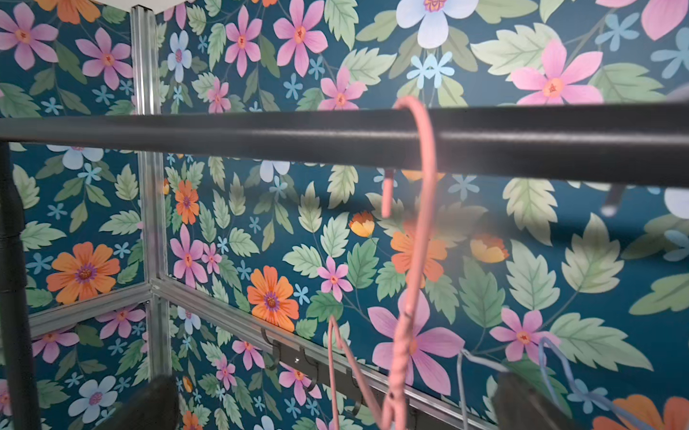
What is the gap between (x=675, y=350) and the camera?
302mm

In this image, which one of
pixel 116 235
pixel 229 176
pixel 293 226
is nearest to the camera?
pixel 293 226

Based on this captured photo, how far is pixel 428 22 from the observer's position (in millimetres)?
361

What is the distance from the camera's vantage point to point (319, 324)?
0.517m

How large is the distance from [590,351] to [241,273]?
0.508 metres

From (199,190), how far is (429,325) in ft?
1.574

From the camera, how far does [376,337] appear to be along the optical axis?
46.6 centimetres

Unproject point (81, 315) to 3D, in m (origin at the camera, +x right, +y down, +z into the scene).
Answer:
(-0.524, 0.186, 0.617)

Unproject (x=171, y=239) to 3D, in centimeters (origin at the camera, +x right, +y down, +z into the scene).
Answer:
(-38.8, 5.0, 70.3)

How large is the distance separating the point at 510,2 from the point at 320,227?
0.334 meters

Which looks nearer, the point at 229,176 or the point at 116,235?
the point at 229,176

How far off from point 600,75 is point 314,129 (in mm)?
310

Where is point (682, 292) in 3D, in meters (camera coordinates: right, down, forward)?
(0.289, 0.062, 0.292)

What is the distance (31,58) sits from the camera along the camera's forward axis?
0.507 metres

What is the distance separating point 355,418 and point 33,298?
1.992 feet

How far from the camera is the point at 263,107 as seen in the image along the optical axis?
0.504 meters

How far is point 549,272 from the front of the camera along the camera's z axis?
0.343 meters

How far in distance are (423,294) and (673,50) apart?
12.26 inches

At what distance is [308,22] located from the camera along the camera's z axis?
0.438 metres

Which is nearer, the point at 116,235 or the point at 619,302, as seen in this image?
the point at 619,302

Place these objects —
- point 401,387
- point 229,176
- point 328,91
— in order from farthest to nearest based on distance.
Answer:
1. point 229,176
2. point 328,91
3. point 401,387

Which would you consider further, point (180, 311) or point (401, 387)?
point (180, 311)

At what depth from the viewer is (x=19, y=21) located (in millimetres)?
490
